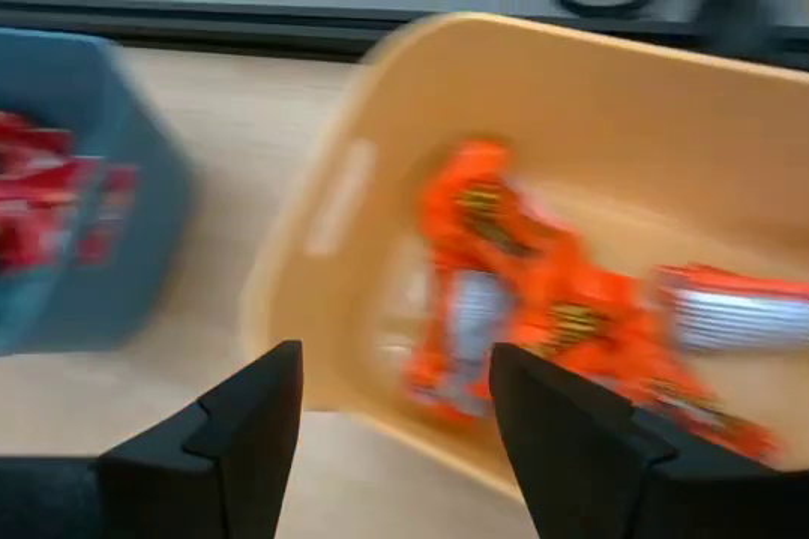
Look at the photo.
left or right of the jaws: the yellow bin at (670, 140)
right
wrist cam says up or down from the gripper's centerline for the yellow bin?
up
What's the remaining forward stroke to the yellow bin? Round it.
roughly 3 inches
